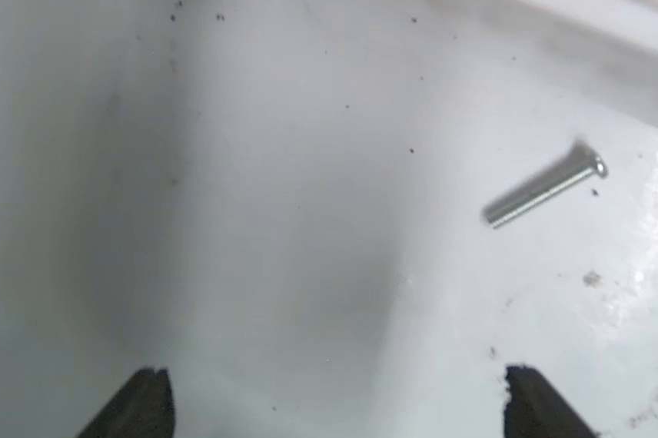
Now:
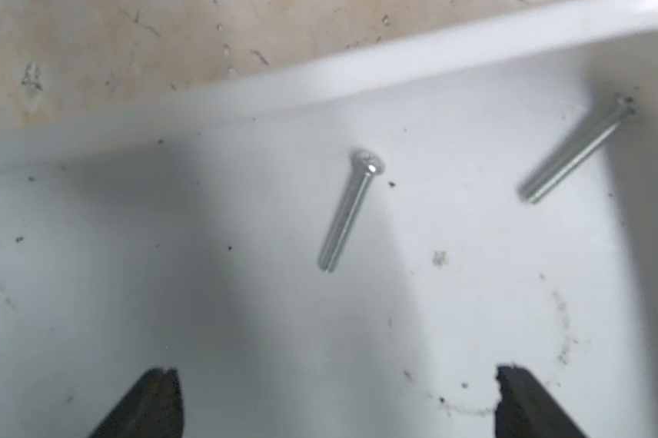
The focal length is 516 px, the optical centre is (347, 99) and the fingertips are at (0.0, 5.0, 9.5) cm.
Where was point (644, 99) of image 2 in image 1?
out of view
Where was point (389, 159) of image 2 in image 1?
[611, 170]
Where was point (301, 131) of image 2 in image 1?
[546, 95]
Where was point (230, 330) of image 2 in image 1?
[365, 219]
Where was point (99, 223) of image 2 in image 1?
[311, 55]
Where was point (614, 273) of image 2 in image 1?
out of view
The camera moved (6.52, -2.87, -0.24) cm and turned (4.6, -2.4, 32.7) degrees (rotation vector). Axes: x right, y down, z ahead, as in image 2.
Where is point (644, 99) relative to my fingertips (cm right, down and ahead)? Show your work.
Same point in image 1: out of view, so can't triangulate
Depth by eye ≈ 11.8 cm
Right of the camera = (x − centre x) × depth ÷ focal length = (644 − 347) × 11.8 ÷ 516 = 6.8 cm
Down from the camera = (y − centre y) × depth ÷ focal length = (99 − 99) × 11.8 ÷ 516 = 0.0 cm
Offset = (right, down, depth) − fingertips = (6.8, 0.0, 11.8) − (0.0, 5.0, 9.5) = (6.8, -5.0, 2.3) cm
Between the fingers? no
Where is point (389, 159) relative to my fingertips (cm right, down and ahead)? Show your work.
Same point in image 1: (611, 170)
Lens distortion: small
Corrected for the turn = (611, 170) rotated by (-4.6, 2.4, -32.7) degrees = (647, 48)
Shift in x = 647 − 389 = 258 px
Pixels from centre = 647 − 347 = 300 px
Depth = (focal length × move right − pixels from centre × move ahead) ÷ shift = (516 × 6.52 − 300 × (-0.24)) ÷ 258 = (3364.32 − (-72)) ÷ 258 = 3436.32 ÷ 258 = 13.3 cm
Right of the camera = (x − centre x) × depth ÷ focal length = (389 − 347) × 13.3 ÷ 516 = 1.1 cm
Down from the camera = (y − centre y) × depth ÷ focal length = (159 − 99) × 13.3 ÷ 516 = 1.5 cm
Offset = (right, down, depth) − fingertips = (1.1, 1.5, 13.3) − (0.0, 5.0, 9.5) = (1.1, -3.5, 3.8) cm
Between the fingers? no
